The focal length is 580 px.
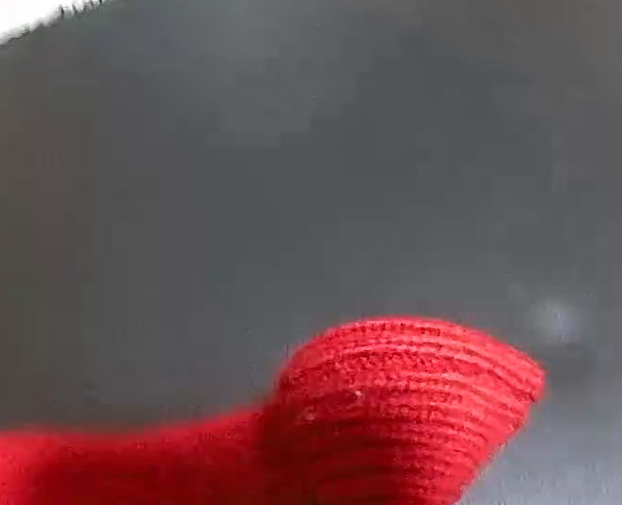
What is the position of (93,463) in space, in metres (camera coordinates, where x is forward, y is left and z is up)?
(0.145, 0.062, -0.056)

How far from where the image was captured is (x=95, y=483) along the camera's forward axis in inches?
5.55

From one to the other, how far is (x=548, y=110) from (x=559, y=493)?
0.166 m

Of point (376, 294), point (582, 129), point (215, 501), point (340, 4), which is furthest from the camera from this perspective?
point (340, 4)

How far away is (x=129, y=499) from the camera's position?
137 mm

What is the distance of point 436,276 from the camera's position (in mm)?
194

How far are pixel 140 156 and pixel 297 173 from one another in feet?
0.227

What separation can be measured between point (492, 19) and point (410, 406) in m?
0.256

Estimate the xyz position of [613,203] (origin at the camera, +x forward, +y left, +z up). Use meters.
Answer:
(0.208, -0.118, 0.023)

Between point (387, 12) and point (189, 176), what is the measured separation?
143mm

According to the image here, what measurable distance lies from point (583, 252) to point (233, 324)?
126 millimetres

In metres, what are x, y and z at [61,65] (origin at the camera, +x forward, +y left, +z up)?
(0.289, 0.137, 0.106)

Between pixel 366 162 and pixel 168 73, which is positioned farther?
pixel 168 73

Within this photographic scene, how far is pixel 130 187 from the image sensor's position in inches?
9.01

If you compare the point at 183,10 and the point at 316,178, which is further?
the point at 183,10

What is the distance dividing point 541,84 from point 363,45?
0.086 metres

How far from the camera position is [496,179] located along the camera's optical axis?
0.217 metres

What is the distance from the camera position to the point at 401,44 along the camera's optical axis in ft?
0.889

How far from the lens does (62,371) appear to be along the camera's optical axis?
18.4 cm

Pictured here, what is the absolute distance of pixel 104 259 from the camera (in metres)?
0.209

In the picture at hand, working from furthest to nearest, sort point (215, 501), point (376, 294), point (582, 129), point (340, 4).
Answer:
1. point (340, 4)
2. point (582, 129)
3. point (376, 294)
4. point (215, 501)

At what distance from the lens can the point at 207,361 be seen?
18.2 centimetres

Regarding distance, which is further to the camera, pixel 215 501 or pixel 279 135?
pixel 279 135
